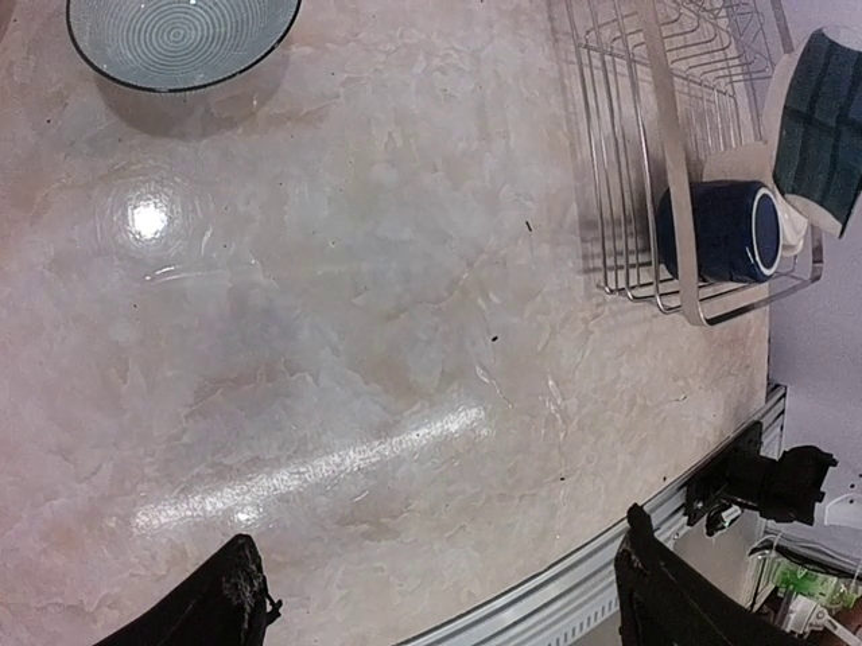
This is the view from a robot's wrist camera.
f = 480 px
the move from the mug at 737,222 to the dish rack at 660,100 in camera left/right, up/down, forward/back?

9.2 cm to the left, 5.7 cm up, 6.1 cm back

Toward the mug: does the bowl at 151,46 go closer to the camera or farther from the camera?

Farther

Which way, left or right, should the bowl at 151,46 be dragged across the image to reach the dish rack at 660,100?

Right

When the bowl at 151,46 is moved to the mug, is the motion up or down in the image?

Down

